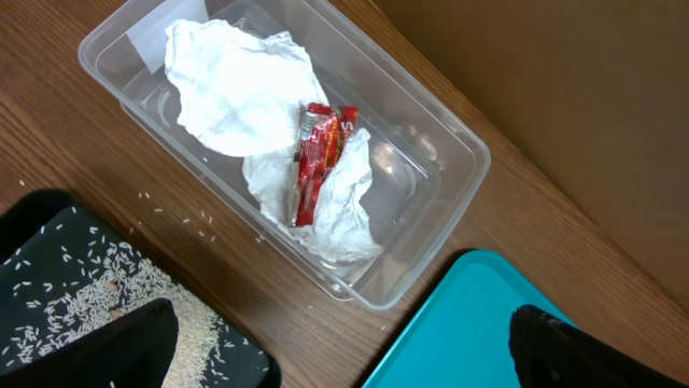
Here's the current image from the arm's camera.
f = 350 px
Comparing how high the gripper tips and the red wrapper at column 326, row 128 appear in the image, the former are lower.
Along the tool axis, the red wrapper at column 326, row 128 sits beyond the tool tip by 11 inches.
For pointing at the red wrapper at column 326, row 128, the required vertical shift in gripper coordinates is down.
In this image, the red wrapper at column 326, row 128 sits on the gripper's left.
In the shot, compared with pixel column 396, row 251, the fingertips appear lower.
